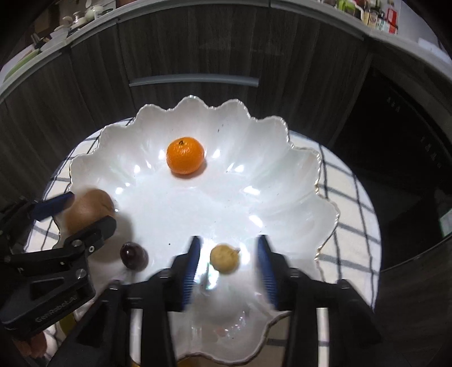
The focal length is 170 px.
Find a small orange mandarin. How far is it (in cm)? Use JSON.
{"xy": [186, 152], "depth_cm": 19.3}
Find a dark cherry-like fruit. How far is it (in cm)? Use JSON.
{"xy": [134, 256], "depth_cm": 13.9}
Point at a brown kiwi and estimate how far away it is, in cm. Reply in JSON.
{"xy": [90, 207], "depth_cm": 11.1}
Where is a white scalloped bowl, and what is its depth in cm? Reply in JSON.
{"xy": [256, 185], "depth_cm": 20.4}
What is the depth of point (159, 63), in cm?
51.9
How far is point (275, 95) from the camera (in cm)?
60.1
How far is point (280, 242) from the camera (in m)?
0.158
